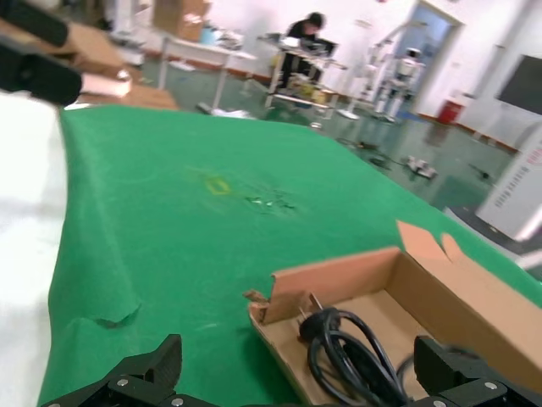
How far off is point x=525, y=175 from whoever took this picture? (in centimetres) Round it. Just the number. 198
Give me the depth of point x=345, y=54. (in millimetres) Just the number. 5415
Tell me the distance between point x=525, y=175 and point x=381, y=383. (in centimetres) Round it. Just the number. 229
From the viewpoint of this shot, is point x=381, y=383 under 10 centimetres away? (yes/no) no
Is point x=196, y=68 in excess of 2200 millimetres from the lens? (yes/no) yes
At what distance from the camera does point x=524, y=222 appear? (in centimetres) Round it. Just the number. 201
